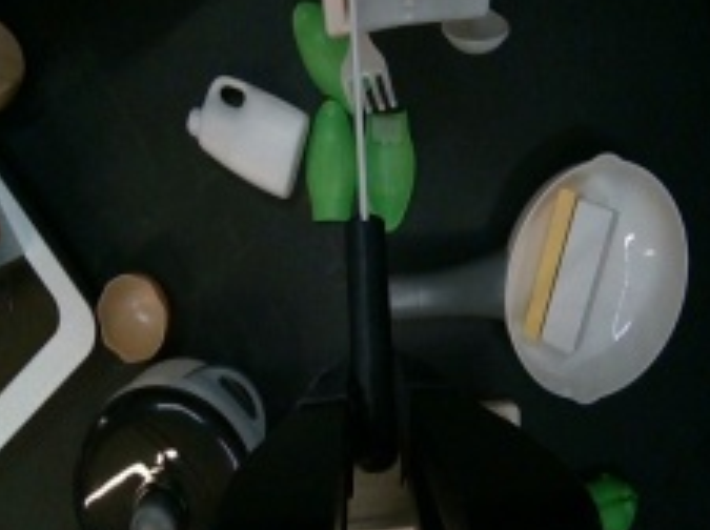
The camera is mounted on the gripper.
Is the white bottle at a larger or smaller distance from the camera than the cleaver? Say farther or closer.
farther
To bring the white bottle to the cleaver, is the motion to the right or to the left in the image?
right
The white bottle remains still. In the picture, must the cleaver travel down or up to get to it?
up
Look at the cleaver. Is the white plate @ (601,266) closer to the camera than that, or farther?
farther
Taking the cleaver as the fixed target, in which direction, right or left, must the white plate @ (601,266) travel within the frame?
left
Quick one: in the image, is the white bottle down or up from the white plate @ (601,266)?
up
